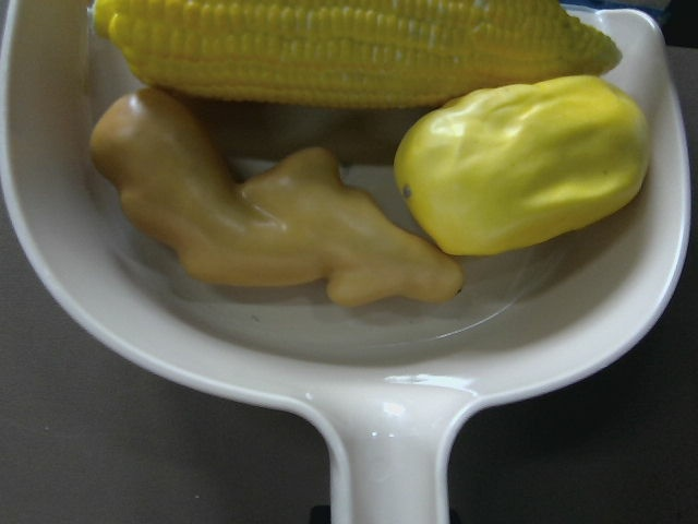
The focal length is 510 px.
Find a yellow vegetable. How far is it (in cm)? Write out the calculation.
Pixel: (513, 166)
Endpoints: (407, 203), (645, 117)
Size in pixels = sqrt((645 - 407)^2 + (203 - 117)^2) = 253 px
Real size: about 7.9 cm
Depth = focal length * real size / size in pixels = 510 * 7.9 / 253 = 15.9 cm
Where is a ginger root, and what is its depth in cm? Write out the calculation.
Pixel: (289, 226)
Endpoints: (92, 153), (462, 285)
Size in pixels = sqrt((462 - 92)^2 + (285 - 153)^2) = 393 px
Real size: about 12.6 cm
Depth = focal length * real size / size in pixels = 510 * 12.6 / 393 = 16.4 cm
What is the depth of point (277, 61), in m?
0.15
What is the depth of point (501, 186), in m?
0.15
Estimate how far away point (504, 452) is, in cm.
20.3
